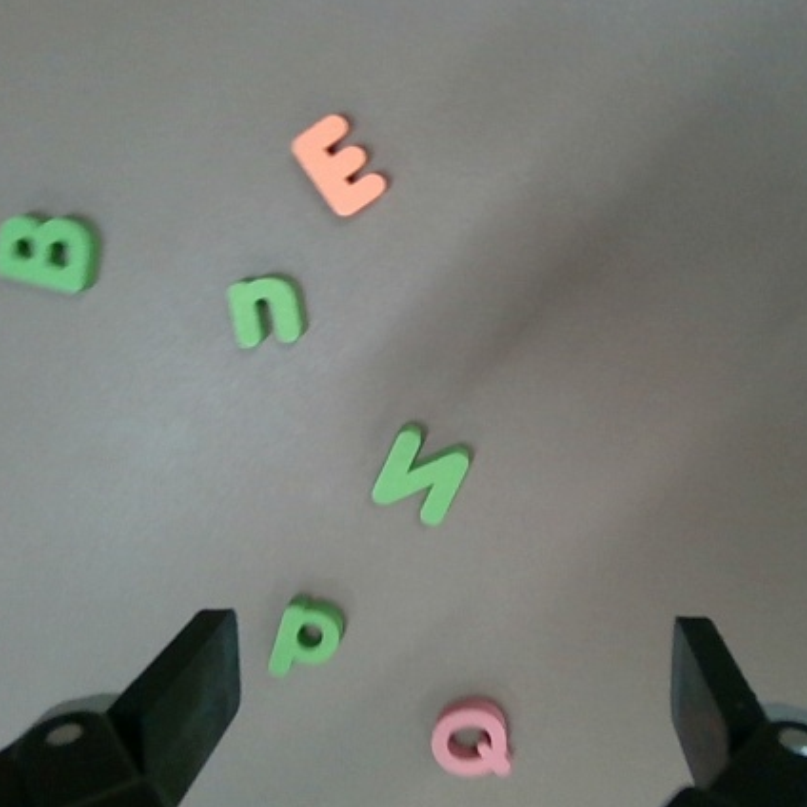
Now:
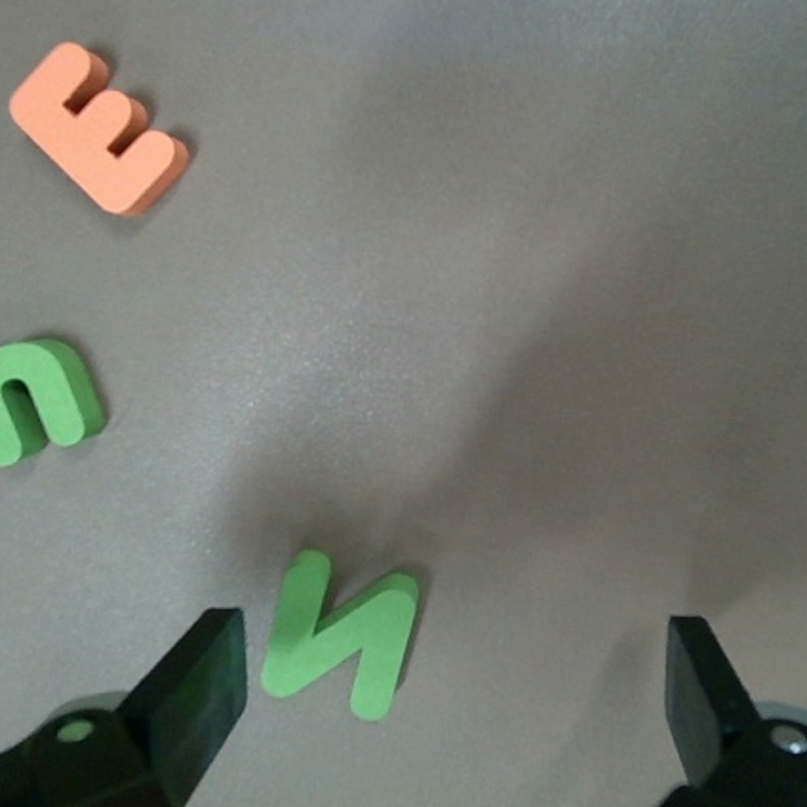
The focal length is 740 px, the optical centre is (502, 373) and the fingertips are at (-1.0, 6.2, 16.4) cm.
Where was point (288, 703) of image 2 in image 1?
[386, 509]
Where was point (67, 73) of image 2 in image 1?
[331, 132]
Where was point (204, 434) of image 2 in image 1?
[362, 345]
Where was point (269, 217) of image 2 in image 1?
[425, 228]
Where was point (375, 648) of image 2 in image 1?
[441, 484]
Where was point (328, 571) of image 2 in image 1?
[422, 438]
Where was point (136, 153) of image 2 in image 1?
[361, 184]
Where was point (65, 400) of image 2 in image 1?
[291, 316]
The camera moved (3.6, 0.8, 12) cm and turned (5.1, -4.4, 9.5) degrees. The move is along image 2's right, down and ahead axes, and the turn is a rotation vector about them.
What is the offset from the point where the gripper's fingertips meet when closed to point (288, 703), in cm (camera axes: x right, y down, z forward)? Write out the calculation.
Same point in image 1: (386, 509)
Lens distortion: small
Corrected for the turn = (386, 509) rotated by (-5.1, 4.4, -9.5) degrees = (471, 590)
Shift in x = 471 − 288 = 183 px
Pixels from centre = 471 − 502 = -31 px
Depth = (focal length × move right − pixels from centre × move ahead) ÷ shift = (740 × 3.6 − (-31) × 12) ÷ 183 = (2664 − (-372)) ÷ 183 = 3036 ÷ 183 = 16.6 cm
Right of the camera = (x − centre x) × depth ÷ focal length = (288 − 502) × 16.6 ÷ 740 = -4.8 cm
Down from the camera = (y − centre y) × depth ÷ focal length = (703 − 373) × 16.6 ÷ 740 = 7.4 cm
Offset = (right, down, depth) − fingertips = (-4.8, 7.4, 16.6) − (-1.0, 6.2, 16.4) = (-3.8, 1.2, 0.2) cm
Is that point where the fingertips would close? maybe
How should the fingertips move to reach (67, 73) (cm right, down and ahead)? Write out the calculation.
Same point in image 1: (331, 132)
Lens distortion: small
Corrected for the turn = (331, 132) rotated by (-5.1, 4.4, -9.5) degrees = (362, 231)
Shift in x = 362 − 67 = 295 px
Pixels from centre = 362 − 502 = -140 px
Depth = (focal length × move right − pixels from centre × move ahead) ÷ shift = (740 × 3.6 − (-140) × 12) ÷ 295 = (2664 − (-1680)) ÷ 295 = 4344 ÷ 295 = 14.7 cm
Right of the camera ≈ -8.8 cm
Down from the camera ≈ -6.0 cm
Offset = (right, down, depth) − fingertips = (-8.8, -6.0, 14.7) − (-1.0, 6.2, 16.4) = (-7.8, -12.2, -1.7) cm
Is that point where the fingertips would close? no
